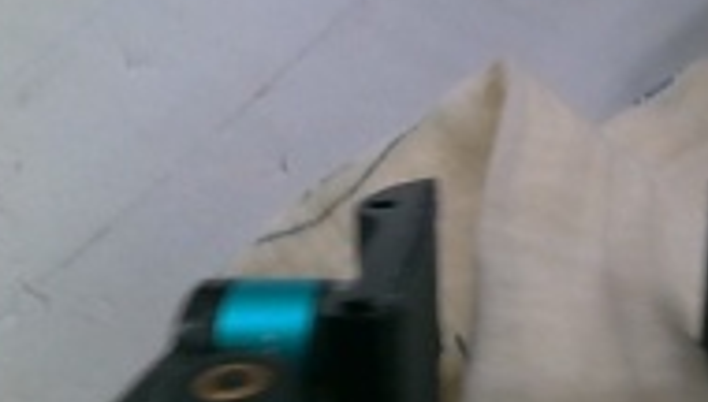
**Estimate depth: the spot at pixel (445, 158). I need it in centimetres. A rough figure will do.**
Roughly 16 centimetres.

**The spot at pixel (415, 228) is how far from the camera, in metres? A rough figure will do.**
Roughly 0.09 metres from the viewpoint.

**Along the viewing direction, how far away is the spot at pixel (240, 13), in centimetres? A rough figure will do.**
The camera is 17 centimetres from the spot at pixel (240, 13).

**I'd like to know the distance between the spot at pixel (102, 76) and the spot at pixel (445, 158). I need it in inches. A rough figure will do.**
Approximately 3 inches.

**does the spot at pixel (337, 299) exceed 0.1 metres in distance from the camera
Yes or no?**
no

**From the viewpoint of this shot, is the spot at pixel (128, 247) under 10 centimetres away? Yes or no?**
no

